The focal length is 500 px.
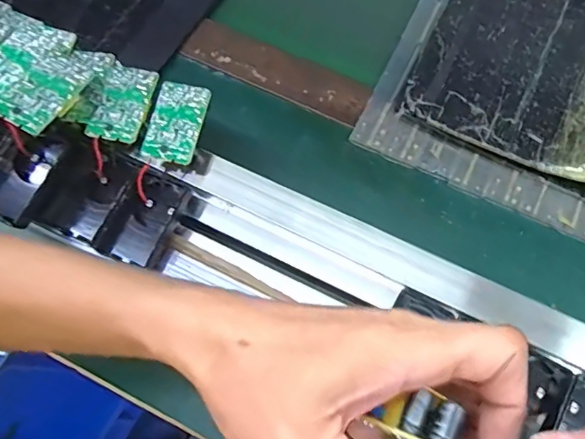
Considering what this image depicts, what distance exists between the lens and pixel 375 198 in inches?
17.98

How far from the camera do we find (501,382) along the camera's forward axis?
18.6 cm

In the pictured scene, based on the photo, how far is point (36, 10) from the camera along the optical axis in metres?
0.541

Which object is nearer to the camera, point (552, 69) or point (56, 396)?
point (552, 69)

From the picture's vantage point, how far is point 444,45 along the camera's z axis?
0.439 meters

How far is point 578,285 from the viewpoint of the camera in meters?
0.408

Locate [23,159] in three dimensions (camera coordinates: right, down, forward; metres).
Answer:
(-0.197, -0.045, 0.413)

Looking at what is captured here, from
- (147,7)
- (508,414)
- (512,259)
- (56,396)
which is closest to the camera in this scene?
(508,414)

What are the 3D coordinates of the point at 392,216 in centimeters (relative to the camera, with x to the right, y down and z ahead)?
(9.4, -0.3, 45.2)

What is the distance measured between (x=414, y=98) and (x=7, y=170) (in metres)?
0.322

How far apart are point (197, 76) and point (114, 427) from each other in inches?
20.41

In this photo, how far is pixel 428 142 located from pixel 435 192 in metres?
0.048

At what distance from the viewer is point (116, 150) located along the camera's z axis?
0.415 m

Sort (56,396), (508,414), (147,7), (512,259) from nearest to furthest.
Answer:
(508,414), (512,259), (147,7), (56,396)

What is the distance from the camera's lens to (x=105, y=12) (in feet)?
1.780

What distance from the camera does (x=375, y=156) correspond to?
458mm

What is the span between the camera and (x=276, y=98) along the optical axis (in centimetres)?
49.4

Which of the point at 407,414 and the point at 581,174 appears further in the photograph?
the point at 581,174

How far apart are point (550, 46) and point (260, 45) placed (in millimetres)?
280

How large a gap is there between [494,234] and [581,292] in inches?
3.60

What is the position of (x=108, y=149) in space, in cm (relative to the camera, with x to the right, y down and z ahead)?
(-13.7, -5.4, 41.1)

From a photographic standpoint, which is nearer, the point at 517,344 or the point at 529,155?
the point at 517,344

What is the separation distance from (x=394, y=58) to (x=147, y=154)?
0.252 meters
